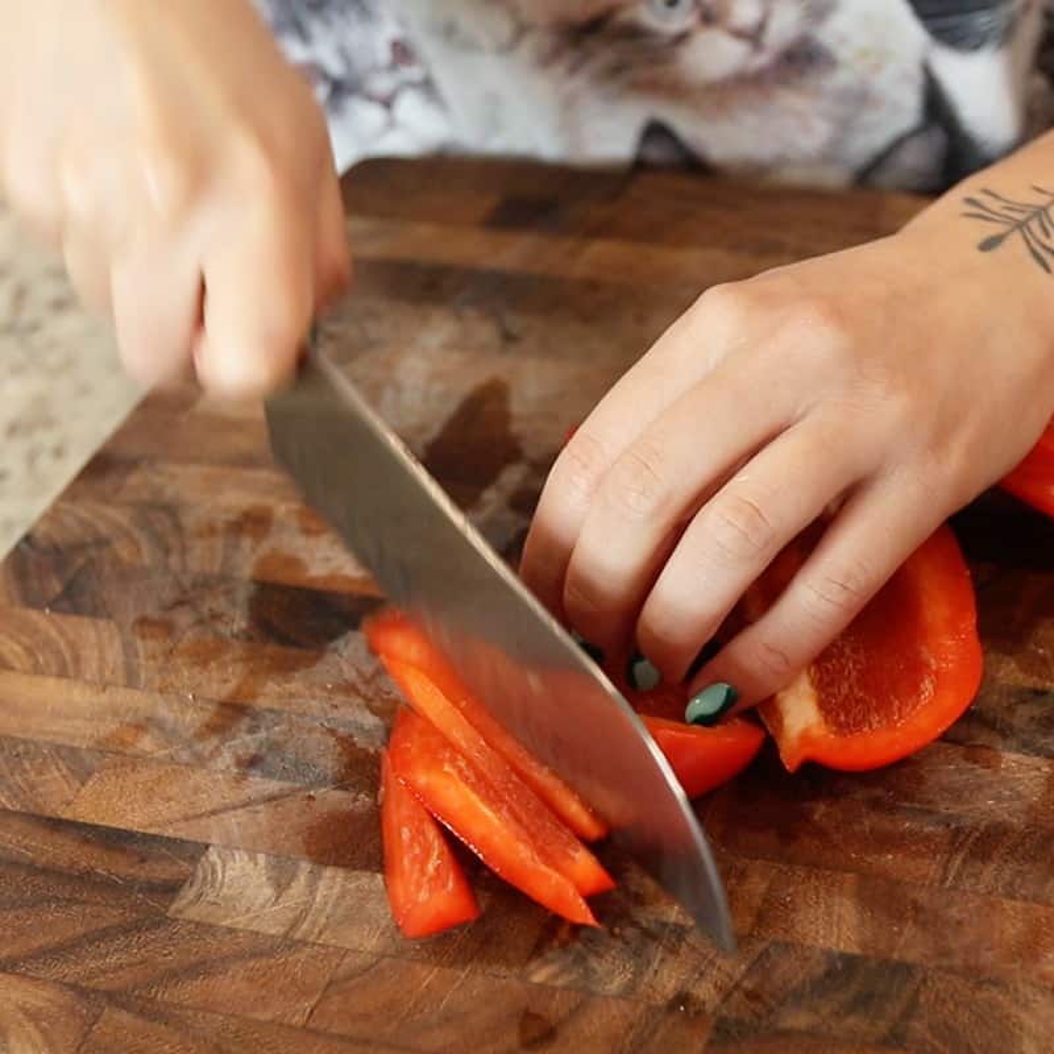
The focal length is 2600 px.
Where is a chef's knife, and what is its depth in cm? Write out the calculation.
Pixel: (489, 626)
Opposite edges: (290, 389), (730, 943)
Size in pixels = √((730 - 290)² + (943 - 389)²) = 707 px
Physical size ≈ 16.8 cm
Depth = focal length × physical size / size in pixels = 2600 × 16.8 / 707 = 61.8 cm
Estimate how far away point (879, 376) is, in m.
0.635
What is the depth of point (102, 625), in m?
0.690
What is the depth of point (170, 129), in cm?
61.4
